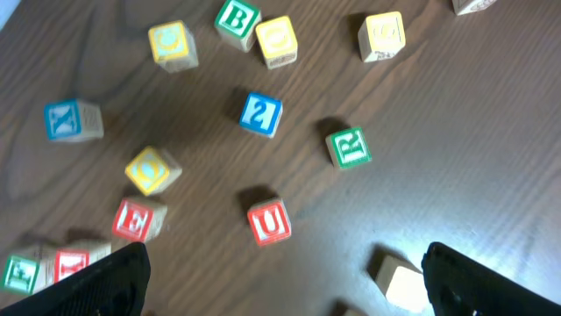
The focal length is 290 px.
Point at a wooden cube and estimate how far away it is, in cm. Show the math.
Pixel: (152, 170)
Edge pixels: (136, 186), (169, 155)
Apparent size = √((169 - 136)² + (186 - 155)²) = 45 px
Physical size ≈ 3.9 cm
Distance = focal length × physical size / apparent size = 290 × 3.9 / 45 = 25.1 cm
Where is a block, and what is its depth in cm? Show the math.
Pixel: (275, 32)
Edge pixels: (261, 47), (294, 37)
Apparent size = √((294 - 261)² + (47 - 37)²) = 34 px
Physical size ≈ 3.0 cm
Distance = focal length × physical size / apparent size = 290 × 3.0 / 34 = 25.6 cm
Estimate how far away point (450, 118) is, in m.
0.27
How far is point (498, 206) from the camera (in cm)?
26.5
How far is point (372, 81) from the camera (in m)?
0.27
